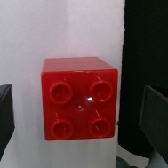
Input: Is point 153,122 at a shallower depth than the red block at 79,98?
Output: Nope.
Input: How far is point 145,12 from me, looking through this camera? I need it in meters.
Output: About 0.208 m.
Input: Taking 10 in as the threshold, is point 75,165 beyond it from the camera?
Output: Nope.
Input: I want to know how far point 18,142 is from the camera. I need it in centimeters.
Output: About 13.0 cm.
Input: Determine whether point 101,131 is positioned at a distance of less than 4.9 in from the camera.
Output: Yep.
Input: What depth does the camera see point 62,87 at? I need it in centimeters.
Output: About 7.3 cm.
